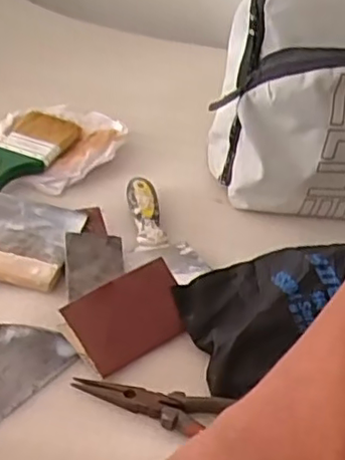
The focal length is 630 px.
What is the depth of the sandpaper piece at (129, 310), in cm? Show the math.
Endpoints: (71, 335), (175, 281)
True size ~ 11.0 cm
Size in pixels = sqrt((175 - 71)**2 + (335 - 281)**2) = 117 px
Distance from the camera = focal length * true size / size in pixels = 630 * 11.0 / 117 = 59.2 cm
